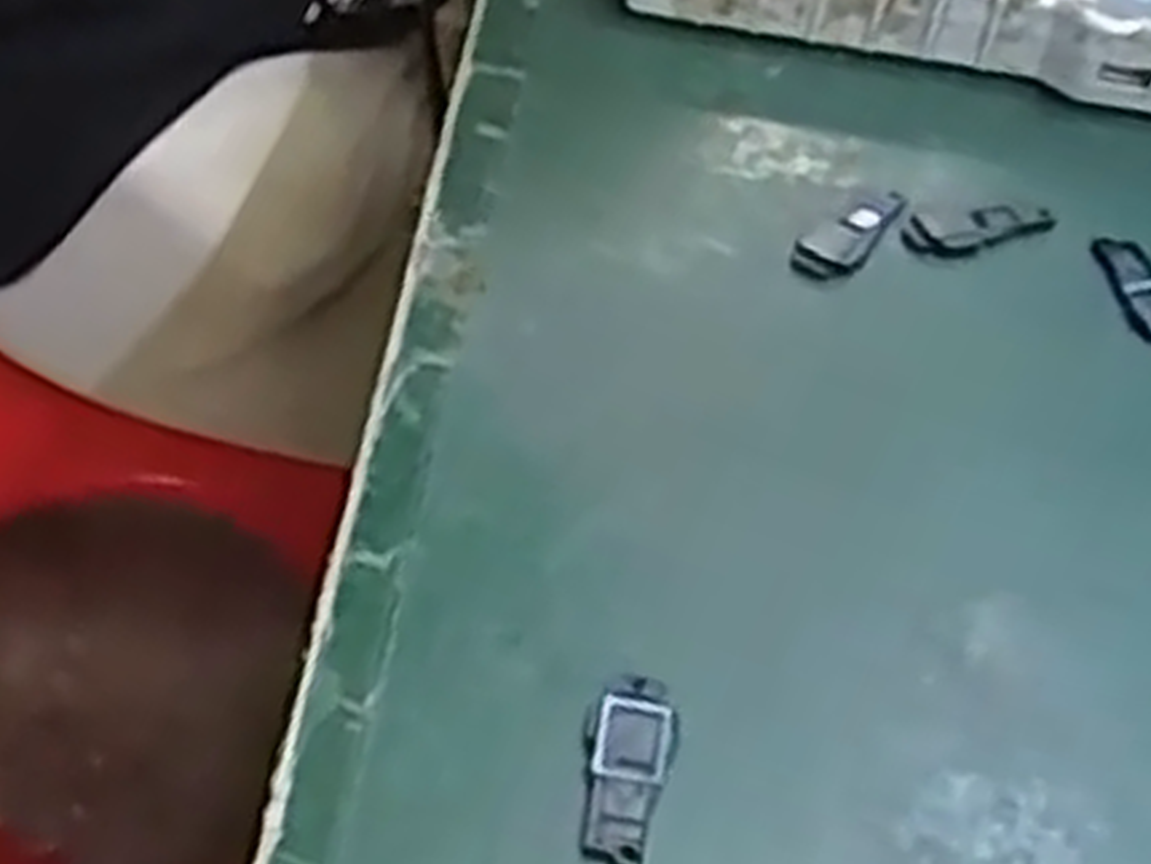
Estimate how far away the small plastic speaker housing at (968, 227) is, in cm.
47.3
